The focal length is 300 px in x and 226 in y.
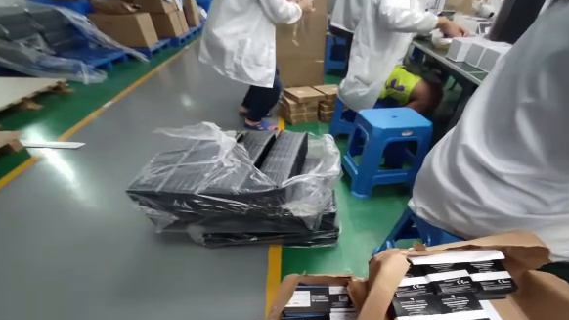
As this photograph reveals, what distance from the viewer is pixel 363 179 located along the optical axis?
153.2 centimetres

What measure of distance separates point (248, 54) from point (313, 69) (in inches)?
43.50

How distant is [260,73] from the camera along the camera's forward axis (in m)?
2.09

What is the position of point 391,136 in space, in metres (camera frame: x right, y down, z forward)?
(0.479, -0.135, 1.427)

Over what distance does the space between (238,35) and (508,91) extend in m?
1.71

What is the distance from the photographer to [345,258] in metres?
1.14

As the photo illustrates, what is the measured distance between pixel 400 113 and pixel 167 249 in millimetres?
1297

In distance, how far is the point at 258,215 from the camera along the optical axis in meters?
0.97

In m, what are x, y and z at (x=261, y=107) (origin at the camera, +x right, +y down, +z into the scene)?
(-0.138, -0.420, 2.229)

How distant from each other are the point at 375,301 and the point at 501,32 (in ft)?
5.45

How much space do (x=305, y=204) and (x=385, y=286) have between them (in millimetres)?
561

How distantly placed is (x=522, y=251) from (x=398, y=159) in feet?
4.33

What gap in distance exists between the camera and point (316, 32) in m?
2.77

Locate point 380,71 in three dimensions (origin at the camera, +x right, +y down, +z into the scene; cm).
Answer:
(51.7, -59.3, 182.6)

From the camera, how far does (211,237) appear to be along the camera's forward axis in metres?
1.17

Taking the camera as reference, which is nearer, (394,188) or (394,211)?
(394,211)

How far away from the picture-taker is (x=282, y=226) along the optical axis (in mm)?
1021

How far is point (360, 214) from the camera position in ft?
4.70

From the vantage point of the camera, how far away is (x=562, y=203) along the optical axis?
0.57 m
